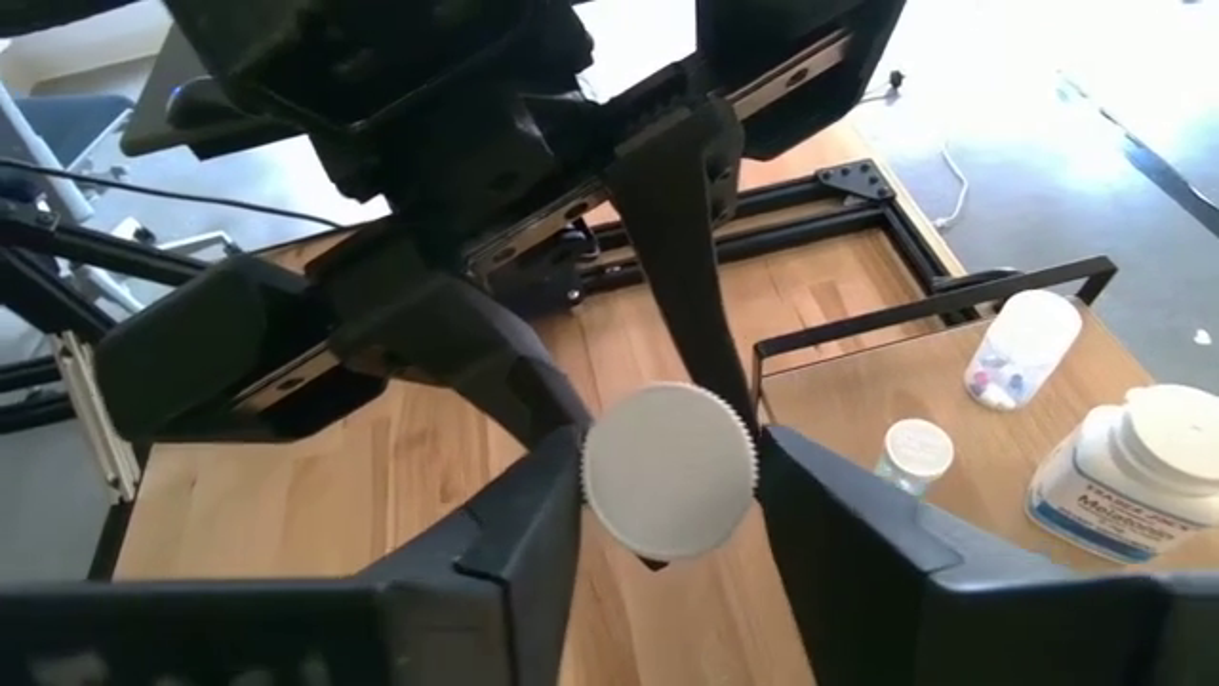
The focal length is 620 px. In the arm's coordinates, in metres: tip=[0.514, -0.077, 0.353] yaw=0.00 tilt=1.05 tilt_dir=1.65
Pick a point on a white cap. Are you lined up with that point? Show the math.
White cap: at (667, 473)
Where the gripper would land, going straight down: (681, 447)
Error right in the image ≈ -0.002 m
Error up in the image ≈ -0.008 m
Image right, in the arm's axes = (cos(yaw), sin(yaw)) = (cos(0.00), sin(0.00)) = (1.000, 0.000)
Image up, in the arm's axes = (-sin(yaw), cos(yaw)) = (0.000, 1.000)
Move = error right × image right + error up × image up = -0.002 × (1.000, 0.000) + (-0.008) × (0.000, 1.000) = (-0.002, -0.008) m
Target = tip + move = (0.514, -0.077) + (-0.002, -0.008) = (0.512, -0.085) m
Length of the move = √((-0.002)² + (-0.008)²) = 0.008 m
Lined up (within 0.02 m)? 0.008 < 0.02, so yes
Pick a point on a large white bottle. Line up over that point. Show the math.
Large white bottle: at (1145, 467)
Where the gripper would land, going straight down: (681, 447)
Error right in the image ≈ 0.164 m
Error up in the image ≈ 0.052 m, after correcting for the viewing angle (in raw pixels, the point is below the landing spot)
Image right, in the arm's axes = (cos(yaw), sin(yaw)) = (cos(0.00), sin(0.00)) = (1.000, 0.000)
Image up, in the arm's axes = (-sin(yaw), cos(yaw)) = (0.000, 1.000)
Move = error right × image right + error up × image up = 0.164 × (1.000, 0.000) + 0.052 × (0.000, 1.000) = (0.164, 0.052) m
Target = tip + move = (0.514, -0.077) + (0.164, 0.052) = (0.678, -0.025) m
Length of the move = √(0.164² + 0.052²) = 0.172 m
Lined up to begin with (within 0.02 m)? 0.172 ≥ 0.02, so no
